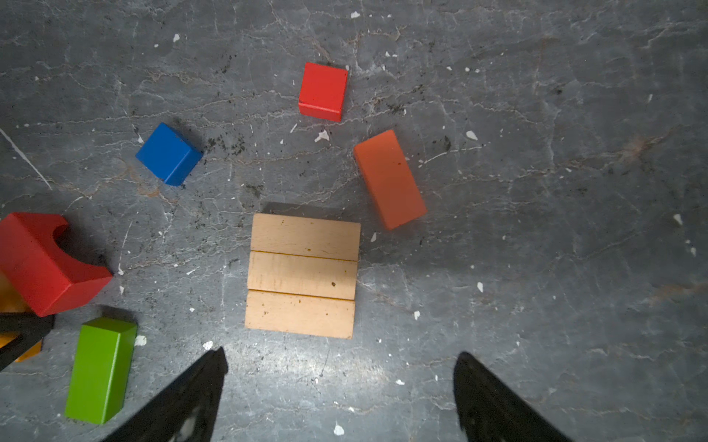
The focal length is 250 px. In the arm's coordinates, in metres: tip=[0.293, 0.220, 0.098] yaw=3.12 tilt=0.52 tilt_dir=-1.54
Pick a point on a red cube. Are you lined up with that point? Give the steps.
Red cube: at (320, 103)
Going straight down, the gripper lands at: (339, 306)
Error right in the picture ≈ -0.012 m
Error up in the picture ≈ 0.131 m
Picture right, in the arm's axes = (cos(yaw), sin(yaw)) = (cos(3.12), sin(3.12)) = (-1.000, 0.022)
Picture up, in the arm's axes = (-sin(yaw), cos(yaw)) = (-0.022, -1.000)
Move = error right × picture right + error up × picture up = -0.012 × (-1.000, 0.022) + 0.131 × (-0.022, -1.000) = (0.009, -0.131) m
Target = tip + move = (0.293, 0.220) + (0.009, -0.131) = (0.302, 0.089) m
Distance to move = √(0.009² + (-0.131)²) = 0.131 m
Lined up (within 0.02 m)? 0.131 ≥ 0.02, so no
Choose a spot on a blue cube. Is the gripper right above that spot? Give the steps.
Blue cube: at (168, 155)
Going straight down, the gripper lands at: (339, 306)
Error right in the picture ≈ -0.118 m
Error up in the picture ≈ 0.097 m
Picture right, in the arm's axes = (cos(yaw), sin(yaw)) = (cos(3.12), sin(3.12)) = (-1.000, 0.022)
Picture up, in the arm's axes = (-sin(yaw), cos(yaw)) = (-0.022, -1.000)
Move = error right × picture right + error up × picture up = -0.118 × (-1.000, 0.022) + 0.097 × (-0.022, -1.000) = (0.116, -0.100) m
Target = tip + move = (0.293, 0.220) + (0.116, -0.100) = (0.409, 0.120) m
Distance to move = √(0.116² + (-0.100)²) = 0.153 m
Lined up (within 0.02 m)? 0.153 ≥ 0.02, so no
